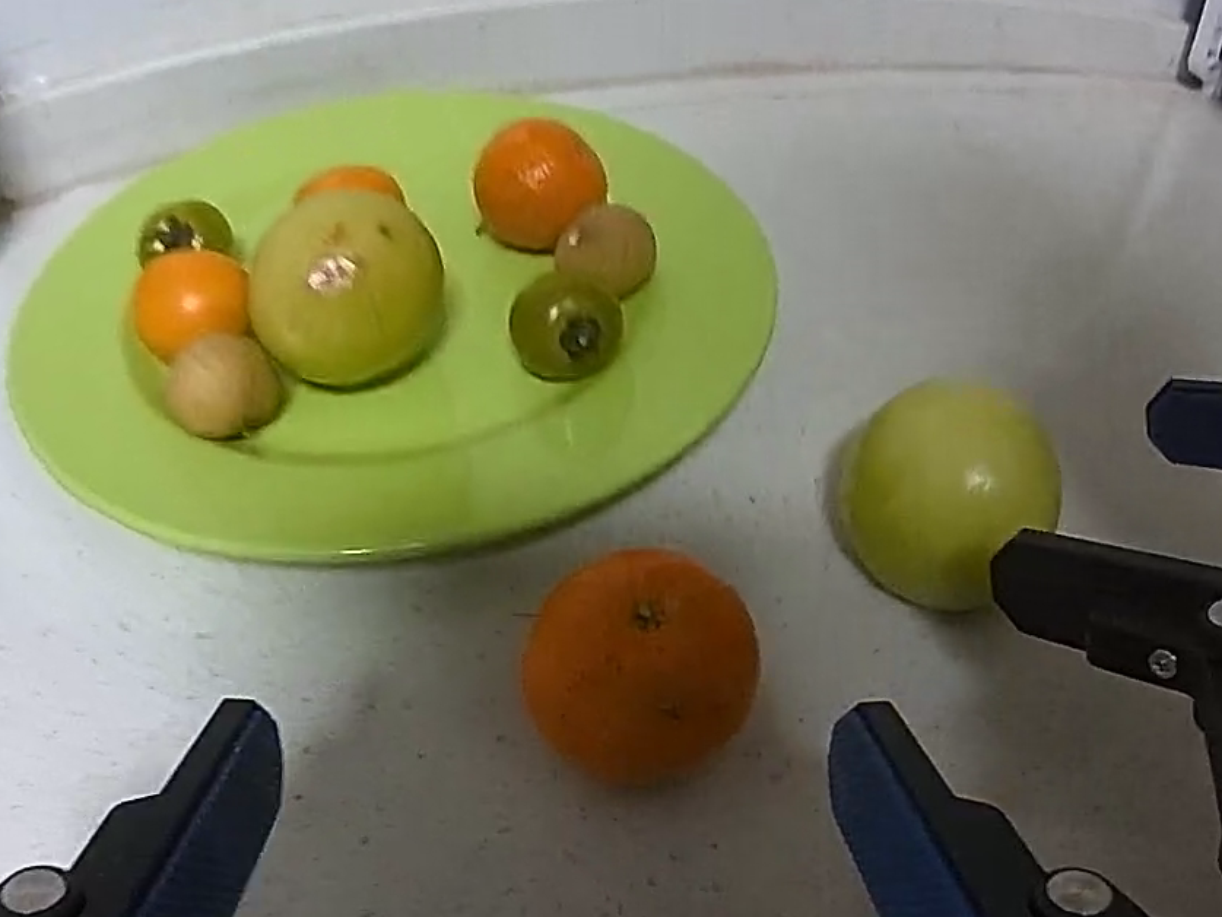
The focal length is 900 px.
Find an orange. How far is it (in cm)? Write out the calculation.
Location: (641, 656)
Opposite edges: (571, 760), (710, 572)
Apparent size = sqrt((710 - 571)**2 + (760 - 572)**2) = 234 px
Real size ~ 4.0 cm
Depth = focal length * real size / apparent size = 900 * 4.0 / 234 = 15.4 cm
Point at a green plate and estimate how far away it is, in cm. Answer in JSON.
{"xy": [463, 451], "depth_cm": 20.4}
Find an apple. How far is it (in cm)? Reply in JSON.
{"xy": [949, 465], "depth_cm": 16.4}
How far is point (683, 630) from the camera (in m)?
0.14
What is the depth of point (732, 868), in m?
0.15
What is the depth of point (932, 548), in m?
0.17
